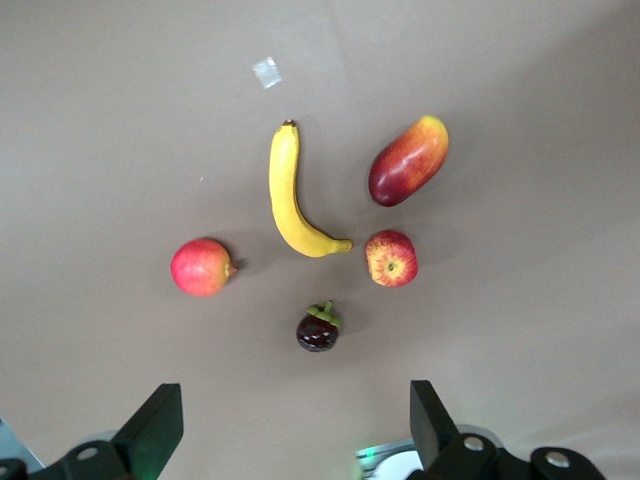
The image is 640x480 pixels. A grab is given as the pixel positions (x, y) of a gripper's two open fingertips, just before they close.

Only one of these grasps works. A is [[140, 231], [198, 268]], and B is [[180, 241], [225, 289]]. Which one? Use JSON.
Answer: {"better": "B", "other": "finger_hits_object"}

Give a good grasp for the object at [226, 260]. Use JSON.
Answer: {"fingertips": [[174, 246], [230, 284]]}

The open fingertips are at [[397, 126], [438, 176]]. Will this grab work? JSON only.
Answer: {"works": true}

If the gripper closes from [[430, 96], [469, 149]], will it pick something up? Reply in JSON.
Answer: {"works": false, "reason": "slips"}

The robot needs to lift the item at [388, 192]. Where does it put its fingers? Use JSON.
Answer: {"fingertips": [[384, 136], [427, 186]]}

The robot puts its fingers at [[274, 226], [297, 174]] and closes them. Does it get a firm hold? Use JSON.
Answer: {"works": false, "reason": "finger_hits_object"}

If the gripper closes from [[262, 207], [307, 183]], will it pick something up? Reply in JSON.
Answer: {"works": true}

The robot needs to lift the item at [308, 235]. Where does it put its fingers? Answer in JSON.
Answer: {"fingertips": [[267, 212], [304, 195]]}

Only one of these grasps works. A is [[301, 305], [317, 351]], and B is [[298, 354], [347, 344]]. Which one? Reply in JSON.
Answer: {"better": "A", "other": "misses"}

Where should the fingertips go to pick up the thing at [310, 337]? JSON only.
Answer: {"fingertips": [[290, 324], [344, 328]]}

